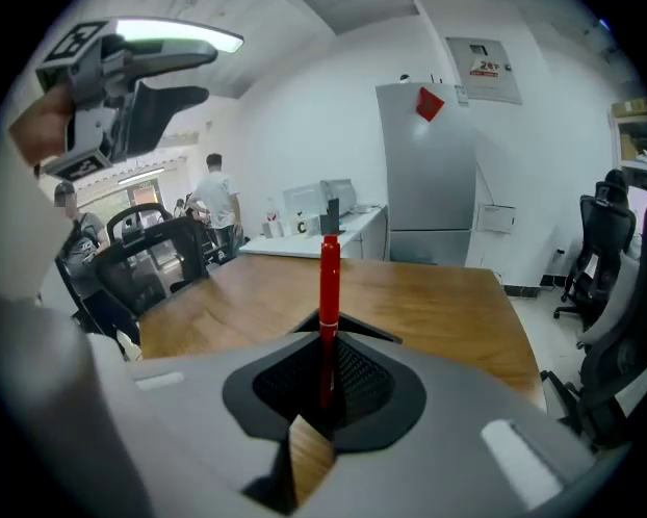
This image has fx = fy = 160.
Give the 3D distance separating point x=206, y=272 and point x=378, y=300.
68.5 centimeters
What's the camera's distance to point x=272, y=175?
188.9 centimeters
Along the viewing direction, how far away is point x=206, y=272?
59.8 centimeters
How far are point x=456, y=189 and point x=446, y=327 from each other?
80.6 centimeters
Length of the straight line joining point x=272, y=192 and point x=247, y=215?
84.3 centimeters
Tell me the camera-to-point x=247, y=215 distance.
256.5 centimeters
